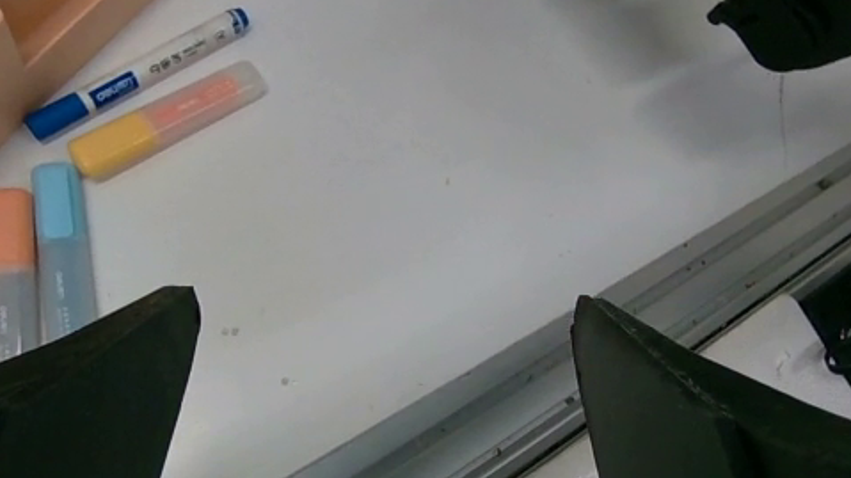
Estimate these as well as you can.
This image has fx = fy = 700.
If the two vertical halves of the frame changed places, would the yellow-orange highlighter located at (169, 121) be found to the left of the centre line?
no
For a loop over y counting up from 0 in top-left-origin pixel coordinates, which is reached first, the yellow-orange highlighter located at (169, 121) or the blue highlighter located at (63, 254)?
the yellow-orange highlighter
